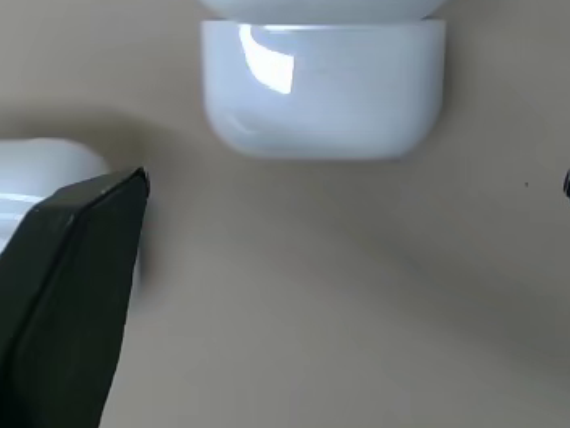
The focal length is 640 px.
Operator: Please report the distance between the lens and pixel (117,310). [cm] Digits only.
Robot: 8.8
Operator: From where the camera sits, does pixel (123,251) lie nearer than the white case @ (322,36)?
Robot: yep
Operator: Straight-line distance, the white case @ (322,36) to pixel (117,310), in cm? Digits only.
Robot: 6.2
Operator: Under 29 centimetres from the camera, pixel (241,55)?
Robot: yep
